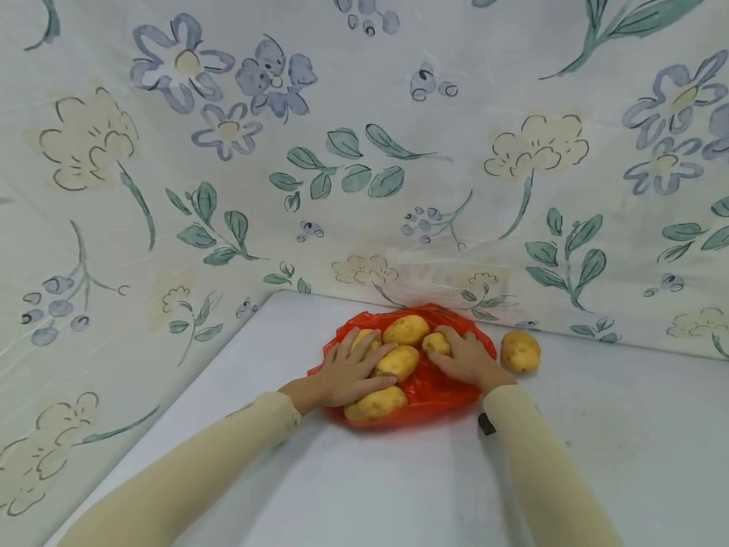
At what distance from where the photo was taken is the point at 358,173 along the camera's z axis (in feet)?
1.889

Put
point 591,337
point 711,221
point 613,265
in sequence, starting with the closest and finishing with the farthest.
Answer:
point 711,221 → point 613,265 → point 591,337

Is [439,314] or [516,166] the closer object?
[516,166]

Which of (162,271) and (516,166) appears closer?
(516,166)

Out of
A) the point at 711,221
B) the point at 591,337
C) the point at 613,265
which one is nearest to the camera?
the point at 711,221

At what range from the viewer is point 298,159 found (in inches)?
23.15

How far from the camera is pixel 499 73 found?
0.422 meters

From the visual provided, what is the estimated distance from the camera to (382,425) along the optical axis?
1.821ft

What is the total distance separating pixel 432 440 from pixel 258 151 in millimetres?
544

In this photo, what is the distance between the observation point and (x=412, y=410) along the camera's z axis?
1.760 ft

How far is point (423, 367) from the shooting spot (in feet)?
2.028

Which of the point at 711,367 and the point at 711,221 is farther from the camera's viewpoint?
the point at 711,367

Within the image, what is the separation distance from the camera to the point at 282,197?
0.646 meters

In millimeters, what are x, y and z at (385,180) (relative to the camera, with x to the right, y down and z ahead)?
(33, -155, 556)

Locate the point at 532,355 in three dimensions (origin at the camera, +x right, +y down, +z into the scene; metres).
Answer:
(0.283, 0.155, 0.589)

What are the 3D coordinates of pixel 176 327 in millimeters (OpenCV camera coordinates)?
(-278, 90, 614)

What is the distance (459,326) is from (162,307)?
47.3cm

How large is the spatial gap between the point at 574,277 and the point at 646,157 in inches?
8.94

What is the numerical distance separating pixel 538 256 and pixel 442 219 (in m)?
0.169

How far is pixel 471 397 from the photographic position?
1.837ft

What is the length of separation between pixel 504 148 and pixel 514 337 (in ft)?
1.150

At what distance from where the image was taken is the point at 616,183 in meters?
0.455

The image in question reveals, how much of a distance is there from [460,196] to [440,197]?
32 millimetres
